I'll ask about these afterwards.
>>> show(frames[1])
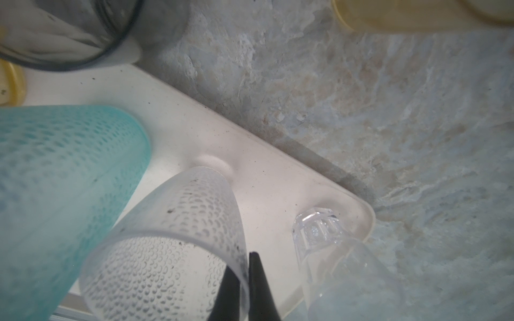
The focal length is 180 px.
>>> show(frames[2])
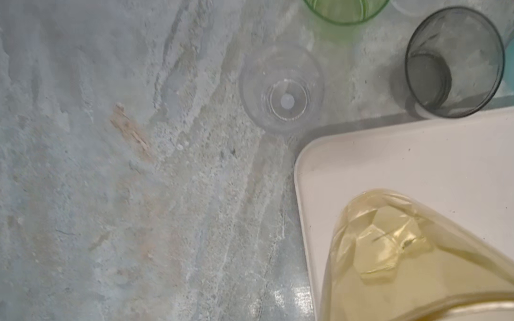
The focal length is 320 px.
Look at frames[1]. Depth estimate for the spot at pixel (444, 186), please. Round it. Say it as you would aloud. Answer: eighteen centimetres
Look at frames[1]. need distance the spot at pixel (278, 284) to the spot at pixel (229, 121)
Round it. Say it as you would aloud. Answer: twenty centimetres
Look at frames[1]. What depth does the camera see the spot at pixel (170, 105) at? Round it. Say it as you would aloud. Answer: fourteen centimetres
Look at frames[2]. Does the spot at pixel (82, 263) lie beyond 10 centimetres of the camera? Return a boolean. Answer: true
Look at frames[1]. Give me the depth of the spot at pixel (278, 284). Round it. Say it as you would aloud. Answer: twenty-two centimetres
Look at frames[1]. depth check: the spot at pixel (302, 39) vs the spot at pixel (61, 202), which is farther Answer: the spot at pixel (302, 39)
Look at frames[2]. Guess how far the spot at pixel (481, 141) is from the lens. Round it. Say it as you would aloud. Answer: twenty-seven centimetres
